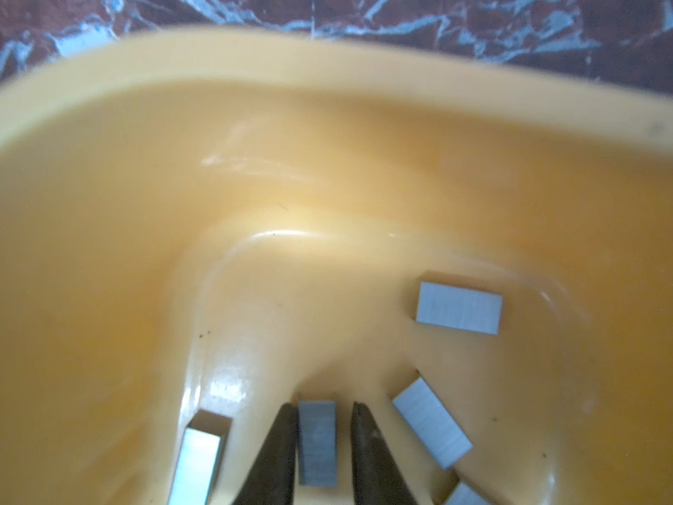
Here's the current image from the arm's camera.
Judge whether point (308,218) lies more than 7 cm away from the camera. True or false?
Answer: True.
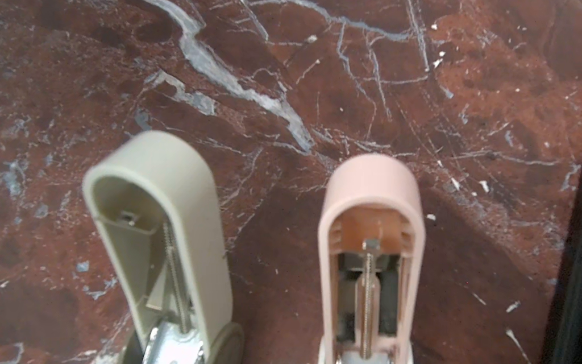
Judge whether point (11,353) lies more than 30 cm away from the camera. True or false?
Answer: False.
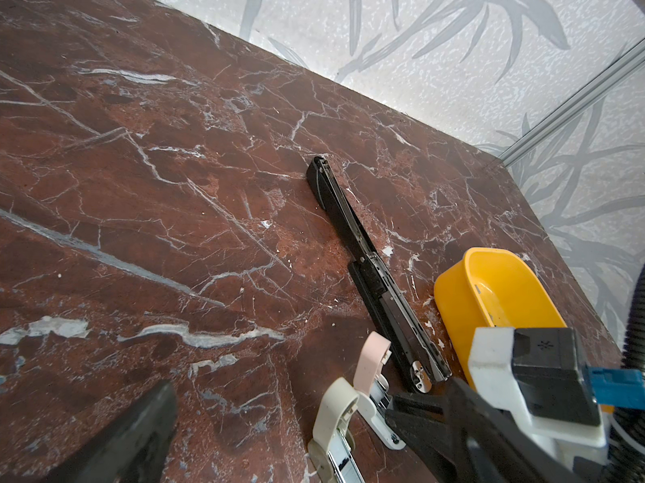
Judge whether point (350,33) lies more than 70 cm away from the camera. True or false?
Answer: False.
